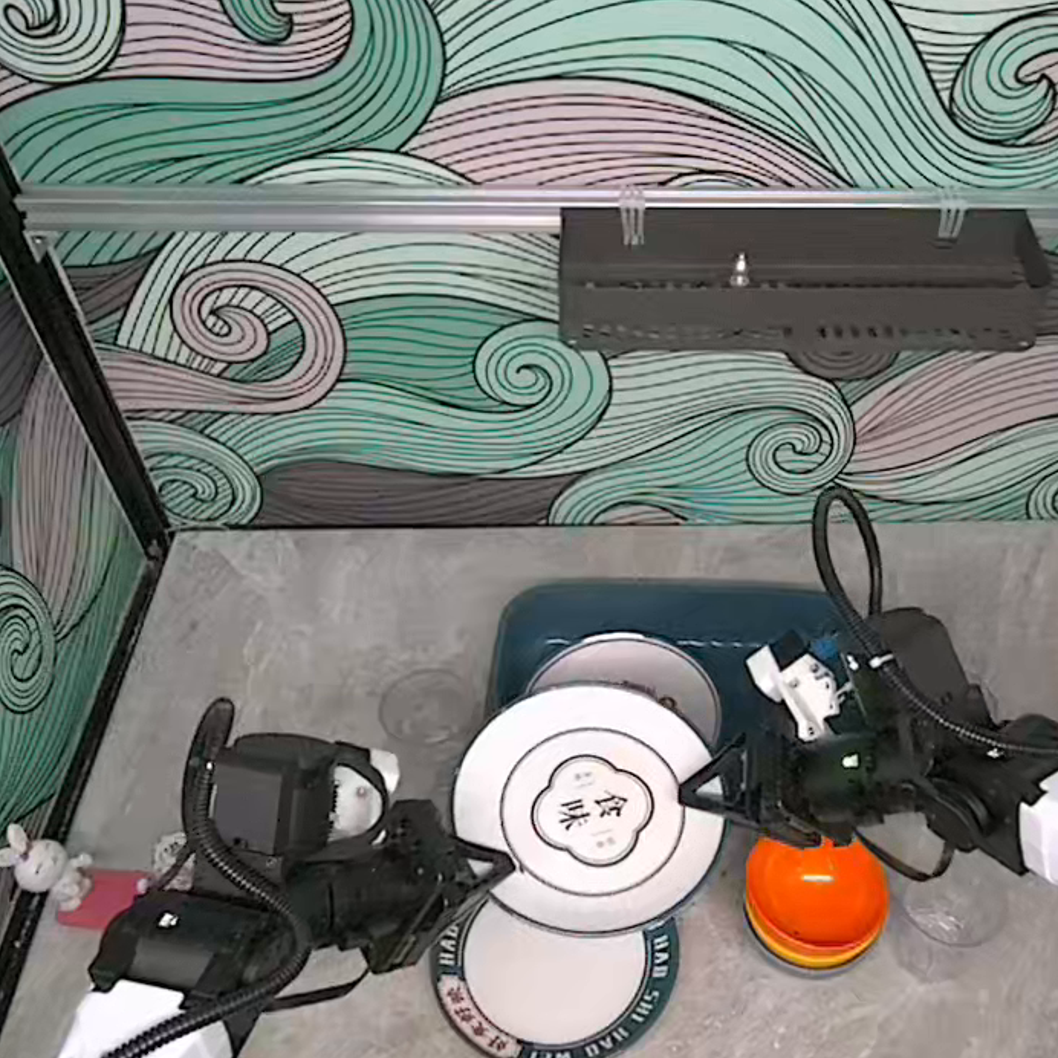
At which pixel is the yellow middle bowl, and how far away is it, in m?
(801, 959), 0.862 m
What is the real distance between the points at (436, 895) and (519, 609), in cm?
44.8
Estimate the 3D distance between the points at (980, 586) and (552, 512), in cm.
48.3
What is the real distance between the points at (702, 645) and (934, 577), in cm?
26.8
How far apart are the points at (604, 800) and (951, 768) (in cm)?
27.5
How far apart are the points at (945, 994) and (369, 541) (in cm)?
76.0
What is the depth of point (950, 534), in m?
1.261
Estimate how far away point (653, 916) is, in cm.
74.1
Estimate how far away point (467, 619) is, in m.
1.167
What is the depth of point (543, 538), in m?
1.254
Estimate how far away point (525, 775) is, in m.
0.819
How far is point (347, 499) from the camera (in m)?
1.248
